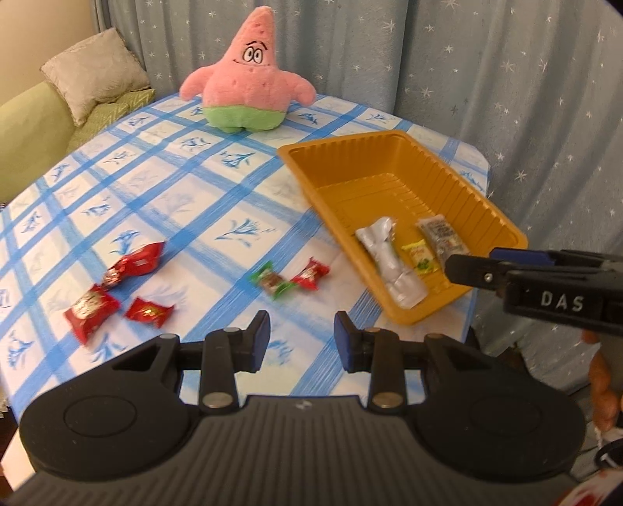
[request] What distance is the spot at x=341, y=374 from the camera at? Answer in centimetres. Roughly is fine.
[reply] 24 cm.
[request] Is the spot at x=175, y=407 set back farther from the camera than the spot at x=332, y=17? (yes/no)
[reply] No.
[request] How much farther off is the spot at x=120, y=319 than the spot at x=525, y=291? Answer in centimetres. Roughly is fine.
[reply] 16 cm.
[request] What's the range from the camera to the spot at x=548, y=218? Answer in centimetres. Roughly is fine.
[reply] 58 cm.
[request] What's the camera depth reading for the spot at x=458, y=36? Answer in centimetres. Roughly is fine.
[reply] 46 cm.
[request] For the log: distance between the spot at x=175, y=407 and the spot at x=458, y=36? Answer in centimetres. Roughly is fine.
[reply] 76 cm.
